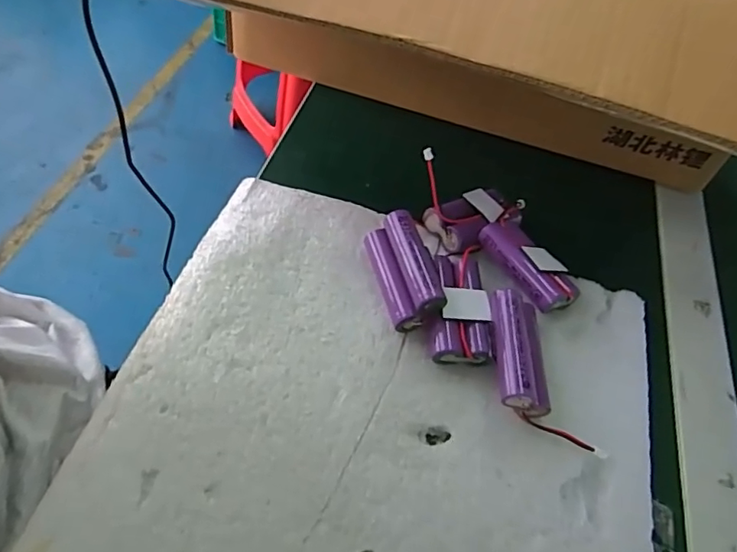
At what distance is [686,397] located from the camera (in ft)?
1.088

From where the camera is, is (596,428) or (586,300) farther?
(586,300)

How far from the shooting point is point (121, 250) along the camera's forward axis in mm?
1229

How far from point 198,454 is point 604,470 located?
20.8 cm

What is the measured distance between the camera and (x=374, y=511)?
0.853 ft

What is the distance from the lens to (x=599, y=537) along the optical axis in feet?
0.879

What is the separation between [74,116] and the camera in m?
1.417

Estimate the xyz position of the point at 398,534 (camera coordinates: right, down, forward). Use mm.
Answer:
(14, 121, 255)

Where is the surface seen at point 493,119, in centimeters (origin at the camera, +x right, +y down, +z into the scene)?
(10.1, -12.6, 43.5)

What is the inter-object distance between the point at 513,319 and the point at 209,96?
1.442 meters

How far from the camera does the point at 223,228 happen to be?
1.149ft

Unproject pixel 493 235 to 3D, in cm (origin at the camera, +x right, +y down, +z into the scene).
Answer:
(8.0, -2.6, 34.8)

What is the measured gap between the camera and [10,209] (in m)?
1.227

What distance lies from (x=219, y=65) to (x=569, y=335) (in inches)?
61.67

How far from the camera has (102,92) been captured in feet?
4.760

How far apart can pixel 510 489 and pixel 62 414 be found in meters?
0.287

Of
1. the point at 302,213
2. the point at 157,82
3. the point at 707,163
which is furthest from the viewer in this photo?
the point at 157,82

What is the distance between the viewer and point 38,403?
0.358 m

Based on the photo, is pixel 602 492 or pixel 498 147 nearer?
pixel 602 492

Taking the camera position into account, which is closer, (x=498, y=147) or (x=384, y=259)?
(x=384, y=259)

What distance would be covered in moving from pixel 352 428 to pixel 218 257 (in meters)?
0.134

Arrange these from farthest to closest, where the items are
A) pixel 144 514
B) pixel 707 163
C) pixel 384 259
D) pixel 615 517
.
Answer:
pixel 707 163
pixel 384 259
pixel 615 517
pixel 144 514

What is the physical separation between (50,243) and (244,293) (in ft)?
3.513
